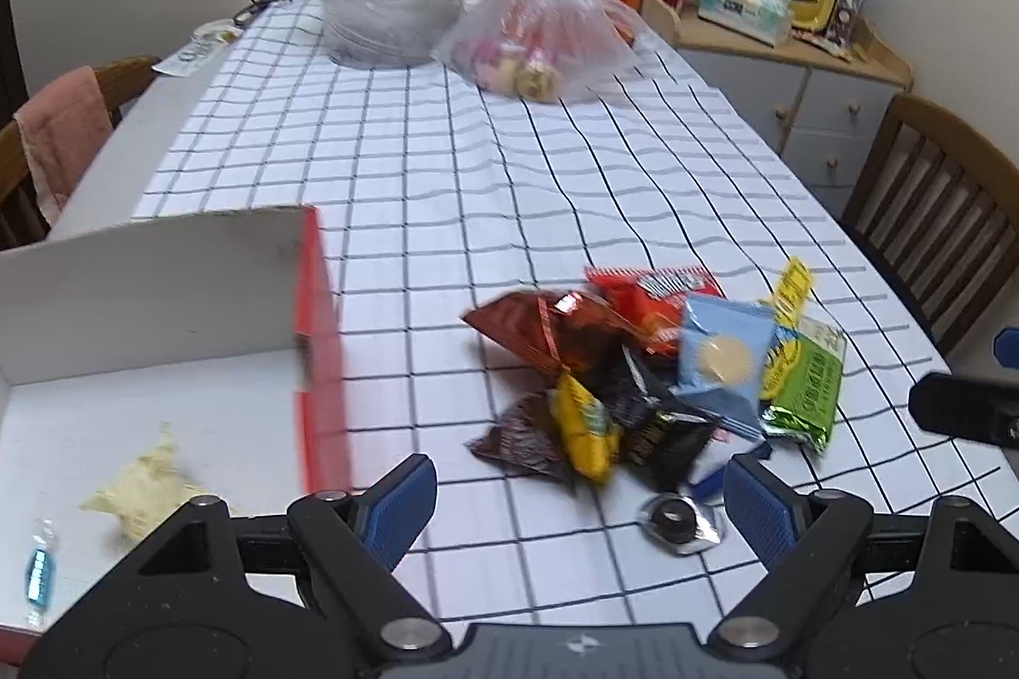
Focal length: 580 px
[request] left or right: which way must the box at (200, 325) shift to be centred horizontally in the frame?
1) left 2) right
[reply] 2
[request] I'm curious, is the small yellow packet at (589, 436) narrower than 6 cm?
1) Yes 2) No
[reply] 1
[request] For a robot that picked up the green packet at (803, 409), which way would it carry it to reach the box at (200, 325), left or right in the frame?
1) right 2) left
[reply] 2
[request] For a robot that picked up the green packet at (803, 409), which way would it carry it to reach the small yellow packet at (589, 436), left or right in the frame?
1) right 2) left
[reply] 2
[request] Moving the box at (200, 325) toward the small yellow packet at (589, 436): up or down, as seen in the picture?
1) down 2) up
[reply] 1
